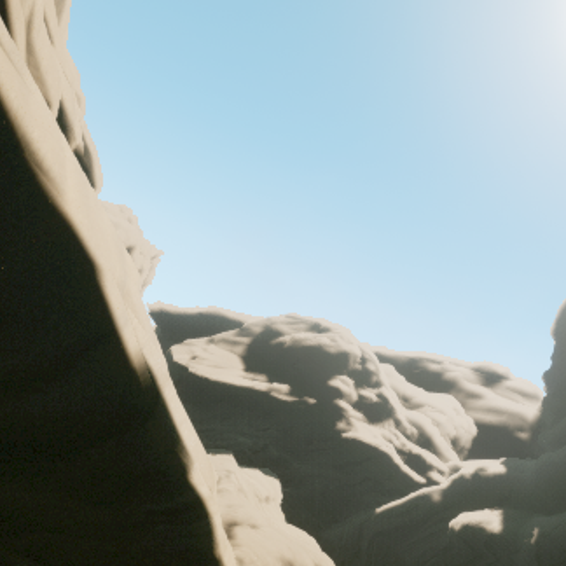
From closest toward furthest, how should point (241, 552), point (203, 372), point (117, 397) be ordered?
point (117, 397)
point (241, 552)
point (203, 372)

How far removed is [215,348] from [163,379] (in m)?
48.6

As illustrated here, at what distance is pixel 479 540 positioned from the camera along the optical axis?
4183 cm

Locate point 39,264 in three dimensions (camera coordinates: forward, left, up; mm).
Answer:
(6621, 2720, 166)

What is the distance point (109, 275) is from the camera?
6777mm

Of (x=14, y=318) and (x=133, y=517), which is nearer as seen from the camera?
(x=14, y=318)

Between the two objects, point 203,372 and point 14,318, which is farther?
point 203,372

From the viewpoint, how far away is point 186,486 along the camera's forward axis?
26.2 ft

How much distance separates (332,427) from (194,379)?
587 inches

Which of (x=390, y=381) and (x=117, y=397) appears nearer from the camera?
(x=117, y=397)

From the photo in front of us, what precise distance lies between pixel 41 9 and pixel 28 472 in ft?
25.5

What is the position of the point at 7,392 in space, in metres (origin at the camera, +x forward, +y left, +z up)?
(7.12, 3.35, -1.39)

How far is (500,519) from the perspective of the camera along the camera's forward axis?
42222 mm

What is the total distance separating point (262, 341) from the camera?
5989 cm

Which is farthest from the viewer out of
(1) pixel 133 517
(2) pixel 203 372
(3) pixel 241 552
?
(2) pixel 203 372

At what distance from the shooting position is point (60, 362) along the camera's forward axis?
7.00 metres

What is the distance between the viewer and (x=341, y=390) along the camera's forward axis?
57522 millimetres

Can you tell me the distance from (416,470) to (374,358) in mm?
13632

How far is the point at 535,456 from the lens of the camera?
245ft

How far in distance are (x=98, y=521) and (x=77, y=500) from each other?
566mm

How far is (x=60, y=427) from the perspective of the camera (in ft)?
24.1

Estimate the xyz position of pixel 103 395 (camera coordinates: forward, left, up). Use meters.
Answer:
(7.27, 2.25, -1.48)

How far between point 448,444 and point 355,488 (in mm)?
17516
